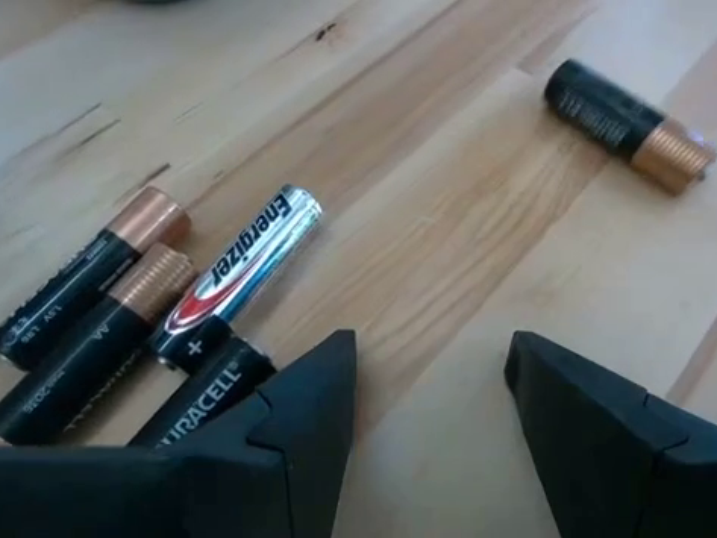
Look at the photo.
I want to know how far the spot at pixel (340, 296) is from the black-and-copper battery near (628, 123). (Unit: inches)
around 3.5 in
Straight-line distance, the spot at pixel (695, 194) to the spot at pixel (35, 153)? (Unit: inches)
around 7.2 in
does the black-and-copper battery near (628, 123) sit further than 9 in away from the lens
nope
Calculate the distance from the spot at pixel (704, 165) to the spot at pixel (551, 278). (Unit: inches)
around 2.0 in
Can you tell me whether the spot at pixel (35, 153) or the spot at pixel (704, 165) is closer to the camera?
the spot at pixel (704, 165)
What is the direct line distance between the spot at pixel (685, 305) and the spot at pixel (284, 252)? (Unit: inches)
around 3.8 in
please estimate depth for the spot at pixel (340, 296)
(Unit: inches)
around 4.6 in
Please tell me the depth of the spot at pixel (695, 194) as seen from the camera. (Unit: inches)
around 4.9 in
